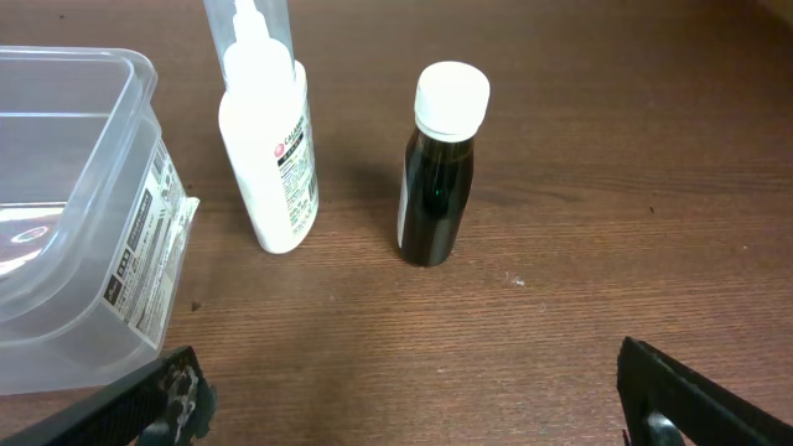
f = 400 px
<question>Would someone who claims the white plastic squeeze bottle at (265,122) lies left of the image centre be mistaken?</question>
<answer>No</answer>
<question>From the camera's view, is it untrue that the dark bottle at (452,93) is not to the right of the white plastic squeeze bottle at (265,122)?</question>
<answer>Yes</answer>
